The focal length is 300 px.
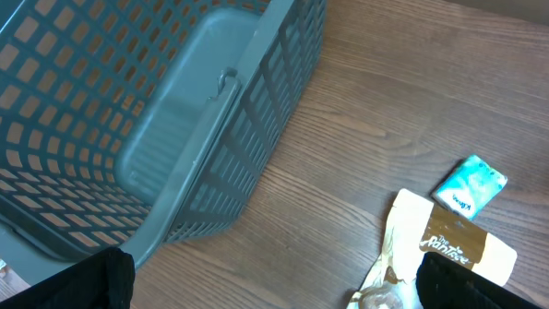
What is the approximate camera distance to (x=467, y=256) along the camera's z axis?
1.140 ft

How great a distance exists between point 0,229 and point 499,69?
0.603 meters

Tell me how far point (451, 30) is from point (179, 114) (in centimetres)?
46.0

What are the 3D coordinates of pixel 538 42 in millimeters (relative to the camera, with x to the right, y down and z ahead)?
(393, -166, 448)

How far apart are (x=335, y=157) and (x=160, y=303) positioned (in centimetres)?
34.0

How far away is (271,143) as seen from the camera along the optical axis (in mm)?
403

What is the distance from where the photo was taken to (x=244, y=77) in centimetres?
20.1

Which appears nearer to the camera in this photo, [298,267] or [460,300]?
[460,300]

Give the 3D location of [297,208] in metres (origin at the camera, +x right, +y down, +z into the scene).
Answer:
(0.034, 0.080, 0.439)

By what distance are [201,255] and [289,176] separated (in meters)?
0.178

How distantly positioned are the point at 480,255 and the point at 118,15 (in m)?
0.550

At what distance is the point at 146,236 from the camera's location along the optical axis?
6.88 inches

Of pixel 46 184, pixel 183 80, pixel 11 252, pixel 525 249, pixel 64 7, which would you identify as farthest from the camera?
pixel 183 80

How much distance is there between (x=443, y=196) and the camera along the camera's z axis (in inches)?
15.11

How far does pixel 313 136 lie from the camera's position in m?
0.468

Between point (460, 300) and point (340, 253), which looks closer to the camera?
point (460, 300)

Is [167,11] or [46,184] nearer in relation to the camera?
[46,184]

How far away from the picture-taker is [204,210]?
0.277m

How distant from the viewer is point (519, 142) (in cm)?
41.2

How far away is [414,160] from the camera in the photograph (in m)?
0.430

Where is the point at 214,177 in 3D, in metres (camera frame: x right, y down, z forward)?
(-0.051, 0.020, 0.255)

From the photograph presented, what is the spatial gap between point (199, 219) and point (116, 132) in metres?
0.268

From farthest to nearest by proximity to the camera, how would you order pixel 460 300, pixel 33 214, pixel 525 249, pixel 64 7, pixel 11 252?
pixel 525 249 → pixel 64 7 → pixel 33 214 → pixel 11 252 → pixel 460 300
